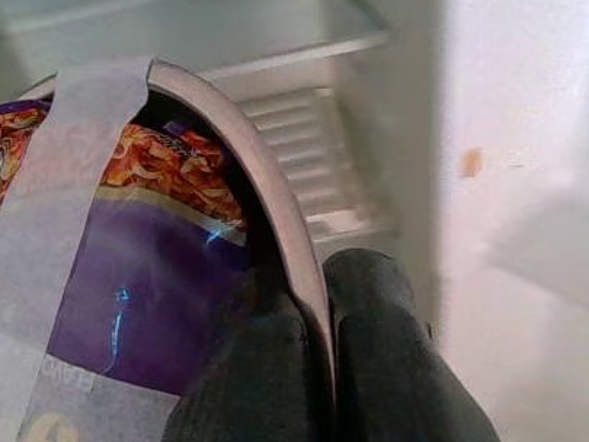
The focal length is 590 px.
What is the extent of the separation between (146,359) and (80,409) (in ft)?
0.048

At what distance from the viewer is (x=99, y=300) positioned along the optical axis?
102 mm

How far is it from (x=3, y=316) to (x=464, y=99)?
0.665 feet

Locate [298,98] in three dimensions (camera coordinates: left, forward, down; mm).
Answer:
(-4, 718, -148)

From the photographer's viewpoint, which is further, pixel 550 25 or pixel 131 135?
pixel 550 25

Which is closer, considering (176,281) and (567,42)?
(176,281)

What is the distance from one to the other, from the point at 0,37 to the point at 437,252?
0.525 m

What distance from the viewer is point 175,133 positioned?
110 mm

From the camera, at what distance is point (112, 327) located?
0.101 meters

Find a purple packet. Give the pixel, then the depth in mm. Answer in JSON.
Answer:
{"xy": [106, 308], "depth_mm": 102}

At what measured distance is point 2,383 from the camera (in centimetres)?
10.4

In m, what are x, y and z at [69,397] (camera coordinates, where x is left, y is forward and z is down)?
(0.040, 0.100, 0.032)

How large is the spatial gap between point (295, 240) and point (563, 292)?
233mm

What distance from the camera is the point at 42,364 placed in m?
0.102

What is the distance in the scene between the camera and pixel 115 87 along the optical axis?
115 mm

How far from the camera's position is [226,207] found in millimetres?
109

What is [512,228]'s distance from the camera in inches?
11.53

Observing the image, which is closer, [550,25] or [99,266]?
[99,266]
